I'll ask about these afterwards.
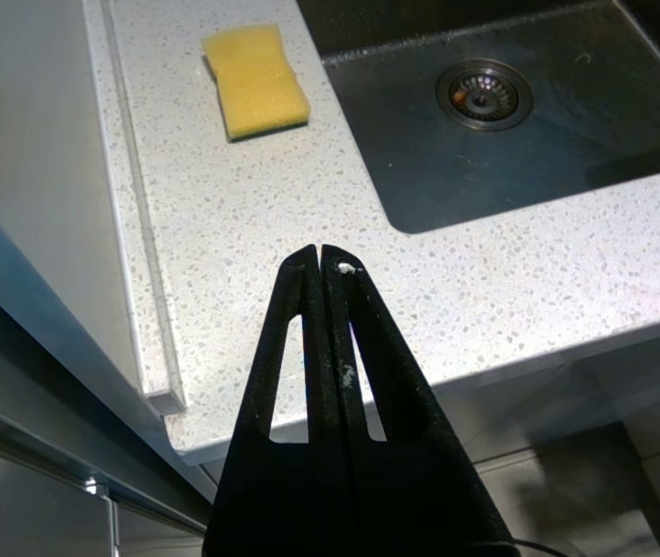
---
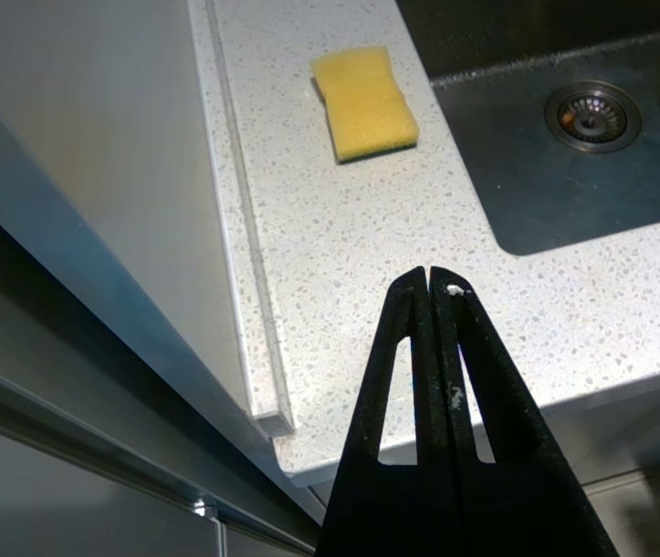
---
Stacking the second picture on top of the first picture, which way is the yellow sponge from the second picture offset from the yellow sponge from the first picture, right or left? right
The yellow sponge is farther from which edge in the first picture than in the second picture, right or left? right
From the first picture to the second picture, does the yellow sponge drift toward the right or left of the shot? right
